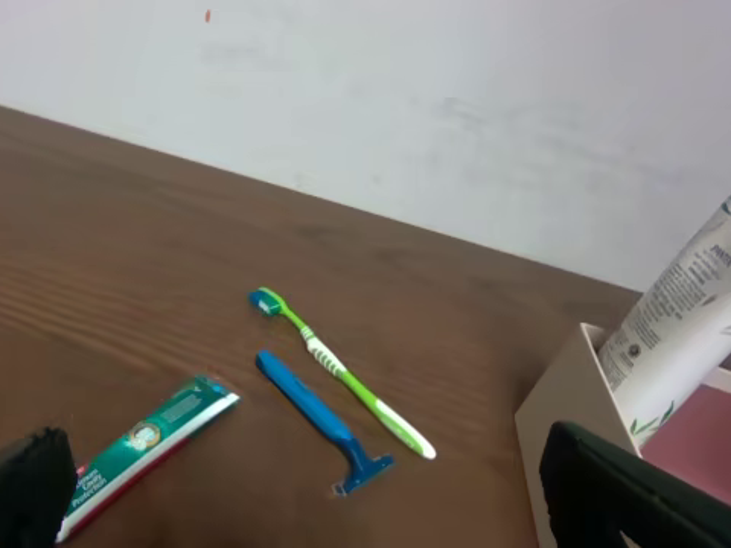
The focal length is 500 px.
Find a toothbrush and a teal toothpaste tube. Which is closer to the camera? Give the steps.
Toothbrush: at (267, 302), depth: about 39.7 cm
Teal toothpaste tube: at (203, 401), depth: about 29.6 cm
Comparison: 29.6 < 39.7
Closer to the camera: teal toothpaste tube
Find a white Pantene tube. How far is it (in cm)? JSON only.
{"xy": [713, 294], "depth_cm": 25.4}
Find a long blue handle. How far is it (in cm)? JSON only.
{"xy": [273, 370], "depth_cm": 33.5}
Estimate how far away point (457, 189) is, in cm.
58.7
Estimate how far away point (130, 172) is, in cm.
55.3
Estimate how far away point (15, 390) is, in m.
0.285
